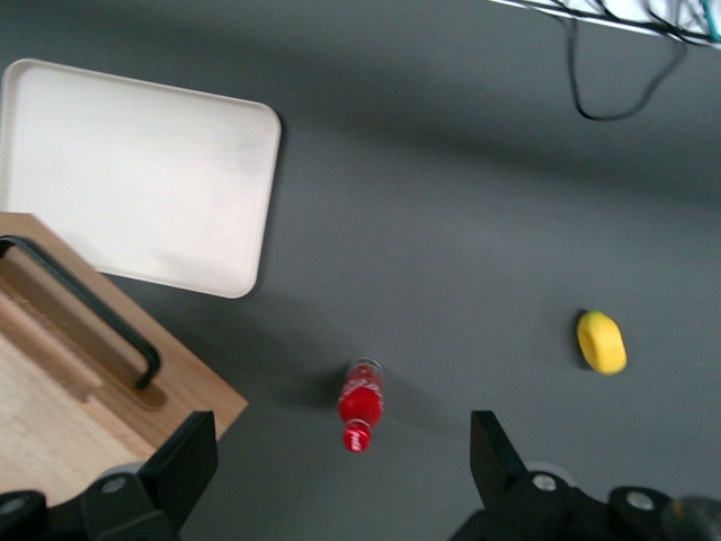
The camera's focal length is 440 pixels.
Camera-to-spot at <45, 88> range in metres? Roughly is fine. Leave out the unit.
0.59

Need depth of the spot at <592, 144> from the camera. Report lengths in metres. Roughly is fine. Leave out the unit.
0.58

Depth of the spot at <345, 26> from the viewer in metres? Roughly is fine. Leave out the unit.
0.57

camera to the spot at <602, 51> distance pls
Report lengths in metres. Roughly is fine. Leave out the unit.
0.57

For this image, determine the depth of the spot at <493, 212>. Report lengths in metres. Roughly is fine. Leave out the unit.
0.60

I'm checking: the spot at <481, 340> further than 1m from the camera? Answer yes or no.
no

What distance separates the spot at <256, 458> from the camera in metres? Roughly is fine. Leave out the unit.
0.65

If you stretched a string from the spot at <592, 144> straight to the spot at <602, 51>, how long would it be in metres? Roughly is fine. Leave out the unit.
0.12

